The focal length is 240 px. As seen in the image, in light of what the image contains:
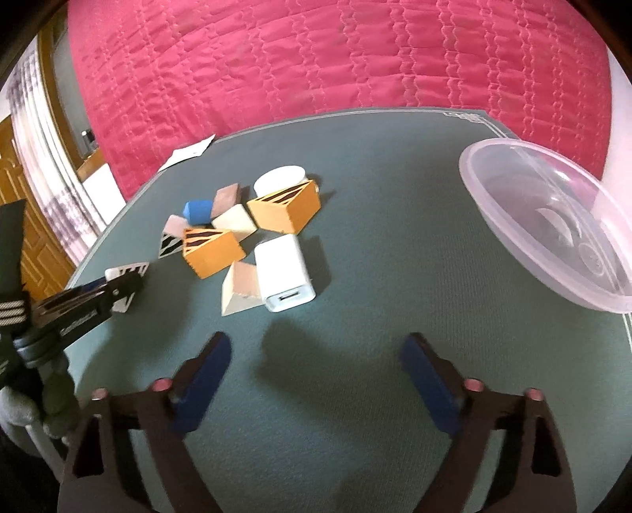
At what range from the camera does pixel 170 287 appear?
0.19 metres

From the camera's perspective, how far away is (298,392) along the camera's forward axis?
0.11m

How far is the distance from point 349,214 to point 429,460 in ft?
0.60

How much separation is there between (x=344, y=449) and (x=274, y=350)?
0.223 feet

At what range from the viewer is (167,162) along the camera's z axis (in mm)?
504

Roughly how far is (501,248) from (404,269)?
0.264ft

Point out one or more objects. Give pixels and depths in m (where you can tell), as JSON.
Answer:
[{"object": "block", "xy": [139, 268], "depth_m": 0.193}, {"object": "pale wedge", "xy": [239, 294], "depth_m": 0.147}, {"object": "white charger", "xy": [283, 272], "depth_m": 0.145}, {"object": "clear plastic bowl", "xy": [553, 221]}]

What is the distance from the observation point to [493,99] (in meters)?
0.32

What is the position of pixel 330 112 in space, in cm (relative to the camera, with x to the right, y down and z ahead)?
(2.8, -32.7, 44.3)

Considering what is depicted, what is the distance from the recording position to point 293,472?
8.5cm

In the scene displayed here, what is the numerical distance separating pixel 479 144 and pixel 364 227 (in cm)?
15.6

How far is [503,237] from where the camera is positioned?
0.13 metres

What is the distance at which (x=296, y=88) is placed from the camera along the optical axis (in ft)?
1.39

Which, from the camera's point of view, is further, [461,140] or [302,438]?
[461,140]

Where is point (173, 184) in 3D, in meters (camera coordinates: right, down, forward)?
(-0.267, -0.153, 0.378)

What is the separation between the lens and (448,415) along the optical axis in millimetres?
59

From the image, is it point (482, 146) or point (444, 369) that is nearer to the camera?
point (444, 369)

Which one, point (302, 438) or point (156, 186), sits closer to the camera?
point (302, 438)
